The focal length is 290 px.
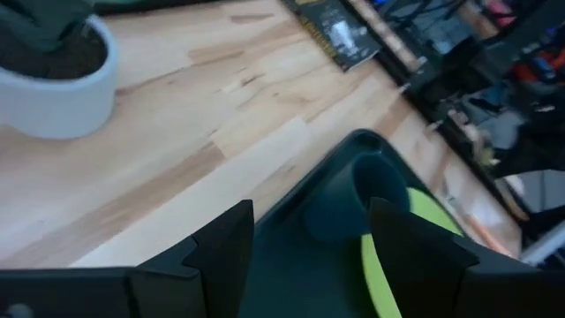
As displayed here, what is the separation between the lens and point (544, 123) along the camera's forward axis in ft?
1.157

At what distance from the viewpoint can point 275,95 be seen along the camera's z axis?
428 millimetres

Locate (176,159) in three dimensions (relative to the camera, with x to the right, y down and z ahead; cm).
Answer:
(-11.6, -0.3, 30.4)

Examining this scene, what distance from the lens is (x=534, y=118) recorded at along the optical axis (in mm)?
360

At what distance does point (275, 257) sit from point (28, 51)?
0.897 ft

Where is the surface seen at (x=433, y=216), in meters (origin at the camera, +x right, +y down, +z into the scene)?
(0.241, 0.089, 0.464)

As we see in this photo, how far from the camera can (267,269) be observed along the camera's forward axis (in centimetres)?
29.5

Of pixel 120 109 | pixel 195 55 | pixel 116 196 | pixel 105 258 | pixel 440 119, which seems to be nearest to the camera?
pixel 105 258

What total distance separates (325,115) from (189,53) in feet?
0.733

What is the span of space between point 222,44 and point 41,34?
252 mm

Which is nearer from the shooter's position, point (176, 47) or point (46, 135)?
point (46, 135)

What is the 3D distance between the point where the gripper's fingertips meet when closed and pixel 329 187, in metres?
0.194

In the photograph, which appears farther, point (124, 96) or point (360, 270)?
point (360, 270)

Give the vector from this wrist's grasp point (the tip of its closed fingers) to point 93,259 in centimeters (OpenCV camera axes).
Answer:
(-16.6, 6.0, 12.0)

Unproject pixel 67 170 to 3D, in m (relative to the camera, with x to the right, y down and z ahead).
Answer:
(-0.191, 0.007, 0.249)

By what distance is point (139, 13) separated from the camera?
1.206 feet

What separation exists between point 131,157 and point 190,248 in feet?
0.825

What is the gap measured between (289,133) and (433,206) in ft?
0.897

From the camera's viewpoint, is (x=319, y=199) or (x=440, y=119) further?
(x=440, y=119)

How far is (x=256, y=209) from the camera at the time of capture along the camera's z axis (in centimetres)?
32.5

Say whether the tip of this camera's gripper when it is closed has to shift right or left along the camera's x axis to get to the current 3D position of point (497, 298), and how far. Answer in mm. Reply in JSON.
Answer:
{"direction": "right", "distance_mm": 27}

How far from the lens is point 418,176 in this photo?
0.527 m

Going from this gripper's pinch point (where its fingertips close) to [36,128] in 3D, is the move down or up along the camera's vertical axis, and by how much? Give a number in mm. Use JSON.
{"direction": "up", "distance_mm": 47}

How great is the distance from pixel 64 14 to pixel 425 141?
1.995ft

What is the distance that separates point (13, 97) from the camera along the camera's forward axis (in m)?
0.203

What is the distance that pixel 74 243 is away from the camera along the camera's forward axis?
228 mm

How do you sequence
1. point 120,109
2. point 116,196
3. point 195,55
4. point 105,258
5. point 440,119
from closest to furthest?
point 105,258 → point 116,196 → point 120,109 → point 195,55 → point 440,119
